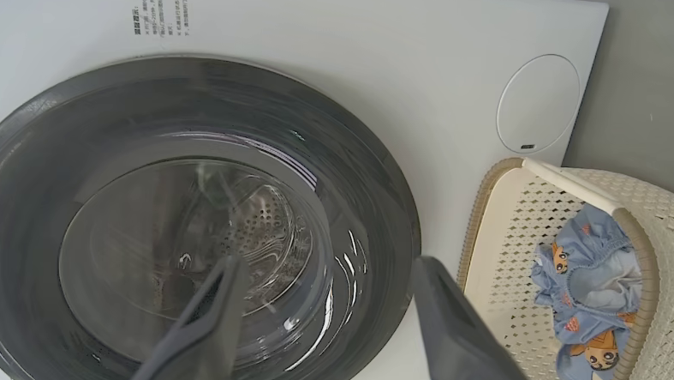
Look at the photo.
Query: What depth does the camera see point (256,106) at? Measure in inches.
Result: 14.5 inches
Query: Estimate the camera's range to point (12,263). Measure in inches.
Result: 15.4 inches
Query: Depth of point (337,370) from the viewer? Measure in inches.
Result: 20.9 inches
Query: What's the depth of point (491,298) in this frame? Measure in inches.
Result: 22.2 inches
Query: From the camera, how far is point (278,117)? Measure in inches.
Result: 14.8 inches
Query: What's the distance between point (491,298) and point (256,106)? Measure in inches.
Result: 15.5 inches
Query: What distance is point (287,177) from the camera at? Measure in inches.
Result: 16.9 inches
